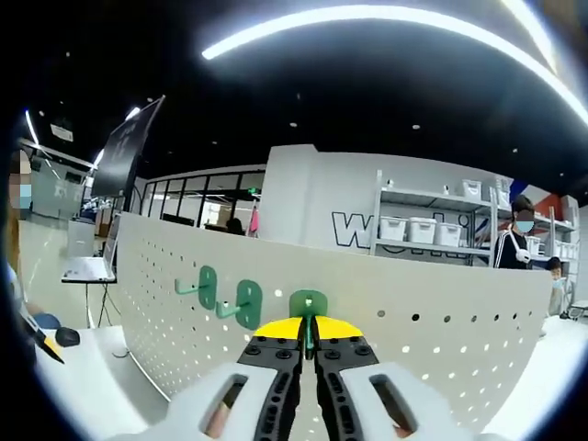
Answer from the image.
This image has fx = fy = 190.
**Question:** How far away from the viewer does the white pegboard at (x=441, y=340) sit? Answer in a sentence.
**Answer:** Relative to the camera, the white pegboard at (x=441, y=340) sits at a depth of 9.7 cm.

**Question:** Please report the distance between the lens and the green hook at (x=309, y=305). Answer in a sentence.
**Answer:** As far as I can tell, the green hook at (x=309, y=305) is 11.5 cm from the camera.

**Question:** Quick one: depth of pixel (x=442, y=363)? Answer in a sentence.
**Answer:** As far as I can tell, pixel (x=442, y=363) is 9.2 cm from the camera.

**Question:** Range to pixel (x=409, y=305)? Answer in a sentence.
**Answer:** The depth at pixel (x=409, y=305) is 11.1 cm.

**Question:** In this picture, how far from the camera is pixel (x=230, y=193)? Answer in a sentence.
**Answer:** Pixel (x=230, y=193) is at a depth of 391.9 cm.

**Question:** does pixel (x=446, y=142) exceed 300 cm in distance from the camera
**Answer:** Nope.

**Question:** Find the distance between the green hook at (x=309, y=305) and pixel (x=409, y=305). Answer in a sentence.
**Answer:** The 3D distance between the green hook at (x=309, y=305) and pixel (x=409, y=305) comes to 6.9 cm.

